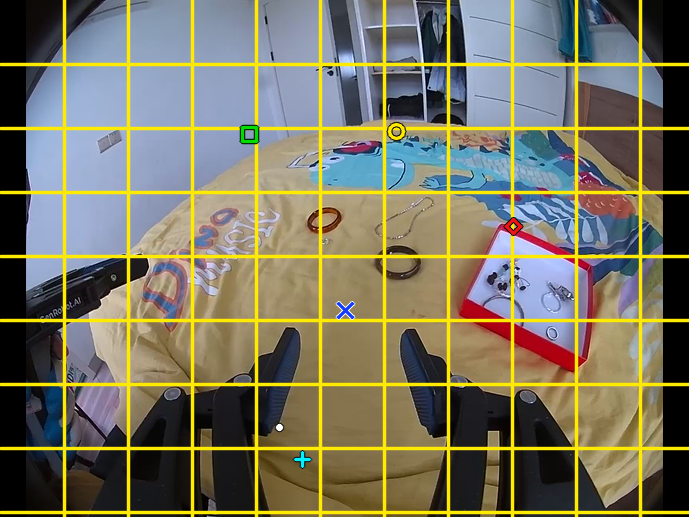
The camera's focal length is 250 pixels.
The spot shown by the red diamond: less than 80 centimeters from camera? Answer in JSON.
{"value": true}

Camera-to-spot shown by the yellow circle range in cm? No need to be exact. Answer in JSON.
{"value_cm": 102}

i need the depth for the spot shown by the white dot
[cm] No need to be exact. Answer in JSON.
{"value_cm": 23}

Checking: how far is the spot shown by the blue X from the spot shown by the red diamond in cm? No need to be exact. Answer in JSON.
{"value_cm": 39}

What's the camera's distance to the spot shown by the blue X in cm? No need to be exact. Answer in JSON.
{"value_cm": 34}

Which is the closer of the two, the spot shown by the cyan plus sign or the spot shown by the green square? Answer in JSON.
{"value": "spot shown by the cyan plus sign"}

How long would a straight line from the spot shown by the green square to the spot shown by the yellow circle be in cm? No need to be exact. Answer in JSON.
{"value_cm": 157}

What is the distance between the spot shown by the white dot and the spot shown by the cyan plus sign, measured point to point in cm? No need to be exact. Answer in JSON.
{"value_cm": 5}

